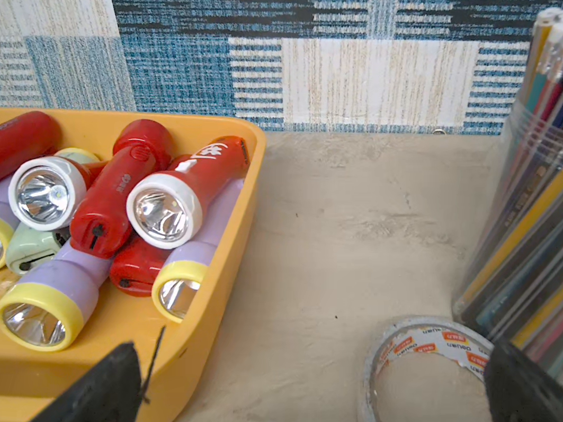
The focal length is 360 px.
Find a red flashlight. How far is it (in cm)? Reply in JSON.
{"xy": [142, 149], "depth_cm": 29.2}
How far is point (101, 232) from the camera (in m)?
0.231
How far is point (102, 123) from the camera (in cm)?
34.9
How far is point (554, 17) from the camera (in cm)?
15.8
